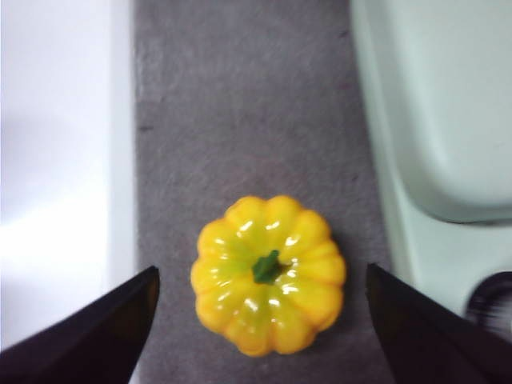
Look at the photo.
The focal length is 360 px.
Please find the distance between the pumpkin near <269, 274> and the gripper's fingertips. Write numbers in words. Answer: Forty-three millimetres
